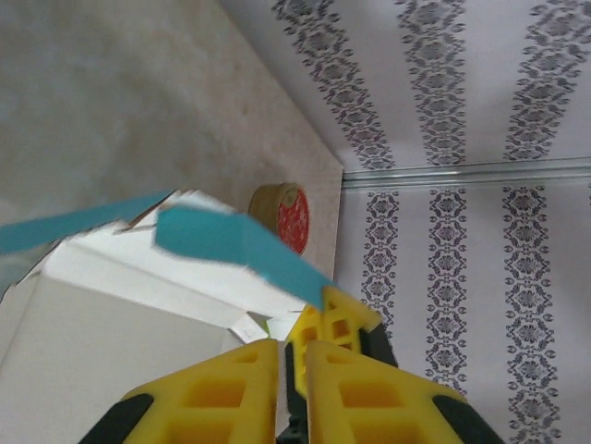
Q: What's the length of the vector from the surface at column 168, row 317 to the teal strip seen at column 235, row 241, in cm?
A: It's about 20.5 centimeters.
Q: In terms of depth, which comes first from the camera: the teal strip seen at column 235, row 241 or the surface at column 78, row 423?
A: The teal strip seen at column 235, row 241 is the nearer one.
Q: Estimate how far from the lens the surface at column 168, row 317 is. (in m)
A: I'd say 0.319 meters.
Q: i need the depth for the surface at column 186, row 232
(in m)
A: Depth: 0.140 meters.
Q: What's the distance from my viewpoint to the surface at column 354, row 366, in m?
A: Close to 0.075 meters.
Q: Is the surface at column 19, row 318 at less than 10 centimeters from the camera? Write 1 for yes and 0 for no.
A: 0
